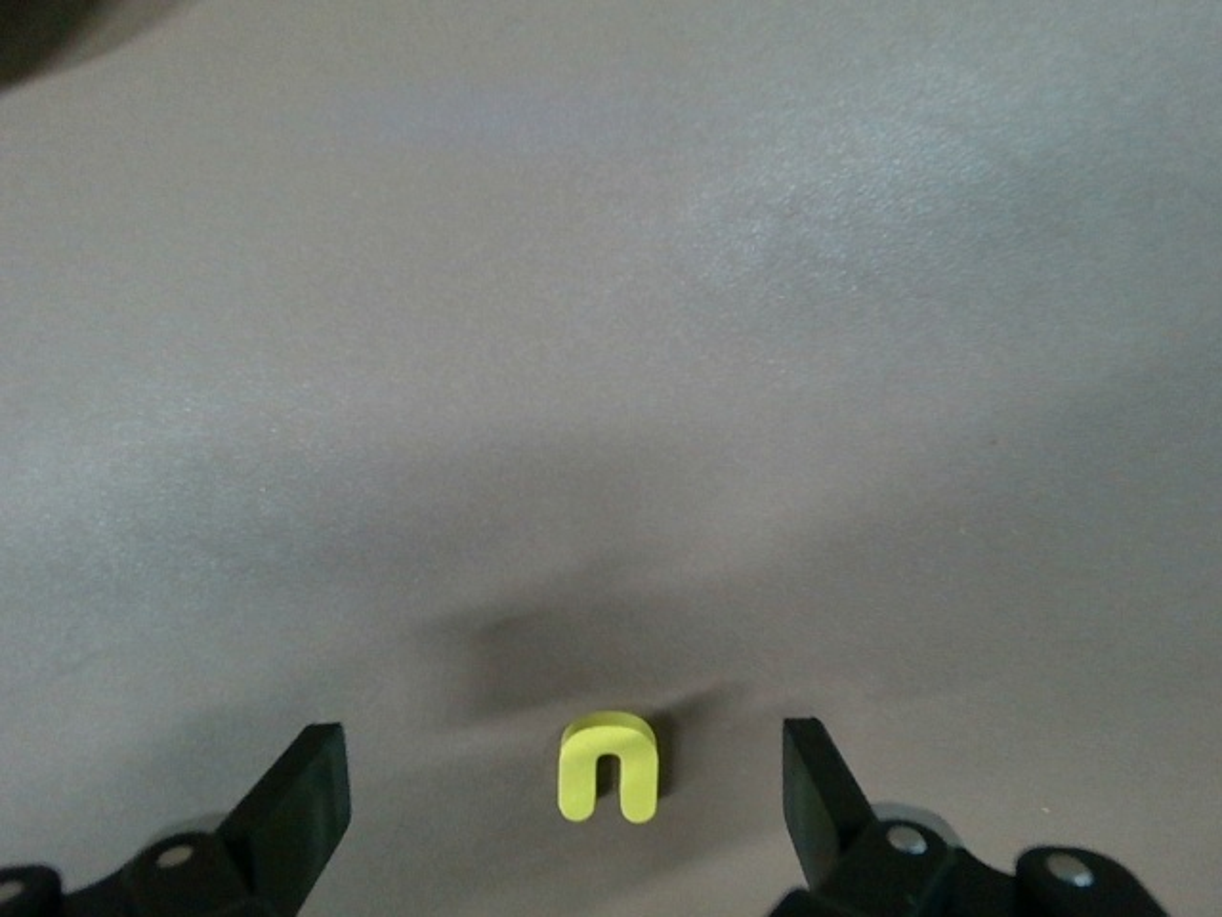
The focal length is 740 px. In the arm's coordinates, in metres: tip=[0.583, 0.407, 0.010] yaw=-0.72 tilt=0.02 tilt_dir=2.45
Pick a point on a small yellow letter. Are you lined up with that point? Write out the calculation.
Small yellow letter: at (596, 736)
Going straight down, the gripper lands at: (570, 701)
Offset right in the picture ≈ 0.007 m
Offset up in the picture ≈ -0.005 m
Picture right, in the arm's axes = (cos(yaw), sin(yaw)) = (cos(-0.72), sin(-0.72)) = (0.752, -0.659)
Picture up, in the arm's axes = (-sin(yaw), cos(yaw)) = (0.659, 0.752)
Move = offset right * picture right + offset up * picture up = 0.007 * (0.752, -0.659) + (-0.005) * (0.659, 0.752) = (0.002, -0.008) m
Goal = tip + move = (0.583, 0.407) + (0.002, -0.008) = (0.585, 0.399) m
Distance to move = sqrt(0.002^2 + (-0.008)^2) = 0.008 m
Lined up (within 0.02 m)? 0.008 < 0.02, so yes
